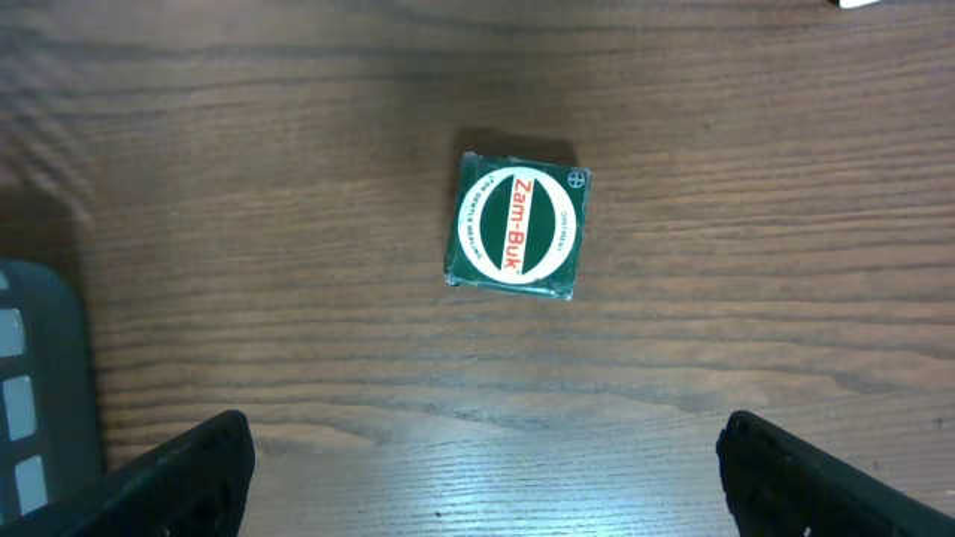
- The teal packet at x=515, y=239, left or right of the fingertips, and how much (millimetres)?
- 17 millimetres right
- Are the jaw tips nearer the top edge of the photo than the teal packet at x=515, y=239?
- no
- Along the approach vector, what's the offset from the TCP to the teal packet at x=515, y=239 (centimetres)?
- approximately 14.2 centimetres
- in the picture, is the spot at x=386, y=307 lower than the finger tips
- no
